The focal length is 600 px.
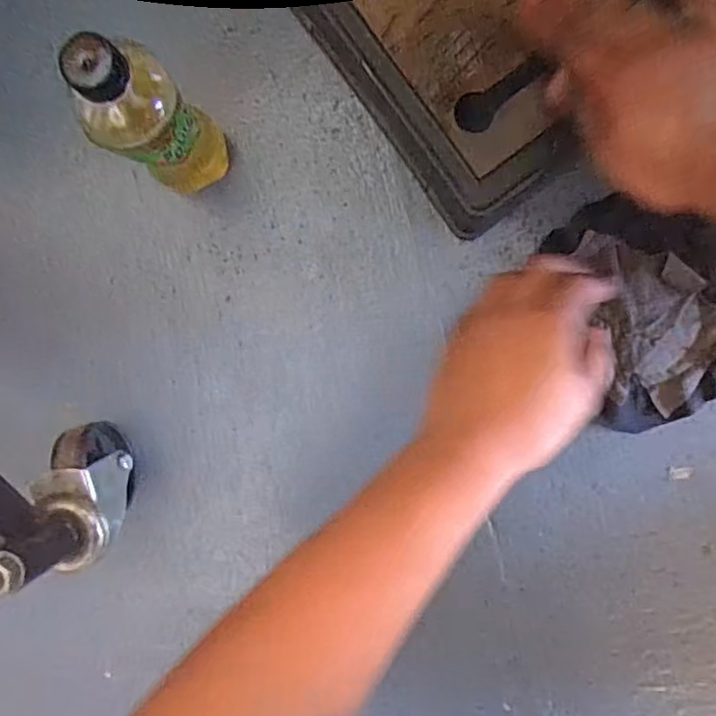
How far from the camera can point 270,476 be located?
0.459 meters

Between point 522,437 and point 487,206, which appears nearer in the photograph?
point 522,437

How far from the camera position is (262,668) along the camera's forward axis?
0.244 m

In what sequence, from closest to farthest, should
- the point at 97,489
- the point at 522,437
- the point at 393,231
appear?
the point at 522,437 → the point at 97,489 → the point at 393,231

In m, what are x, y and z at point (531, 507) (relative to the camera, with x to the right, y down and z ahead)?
(0.132, 0.113, 0.452)

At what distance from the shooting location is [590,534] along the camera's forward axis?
45.4cm

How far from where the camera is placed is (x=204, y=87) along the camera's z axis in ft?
1.471

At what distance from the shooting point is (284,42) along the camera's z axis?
44.4 cm

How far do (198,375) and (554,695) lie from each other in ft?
1.216

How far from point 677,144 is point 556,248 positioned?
0.117 metres

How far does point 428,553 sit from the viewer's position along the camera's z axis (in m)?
0.290

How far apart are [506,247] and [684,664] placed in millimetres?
344

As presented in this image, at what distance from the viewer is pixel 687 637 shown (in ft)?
1.488

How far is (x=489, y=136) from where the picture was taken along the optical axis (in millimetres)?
392

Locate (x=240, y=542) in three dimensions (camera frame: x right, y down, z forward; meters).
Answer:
(-0.091, 0.142, 0.460)

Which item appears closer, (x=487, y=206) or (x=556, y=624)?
(x=487, y=206)

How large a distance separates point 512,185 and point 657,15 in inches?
4.97

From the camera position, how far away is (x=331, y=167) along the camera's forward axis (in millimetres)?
448

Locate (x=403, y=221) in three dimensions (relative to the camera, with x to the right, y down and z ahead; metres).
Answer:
(0.034, -0.102, 0.447)

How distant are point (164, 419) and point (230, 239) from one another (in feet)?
0.491

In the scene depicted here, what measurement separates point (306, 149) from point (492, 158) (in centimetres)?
14.0

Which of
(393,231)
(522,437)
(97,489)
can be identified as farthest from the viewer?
(393,231)
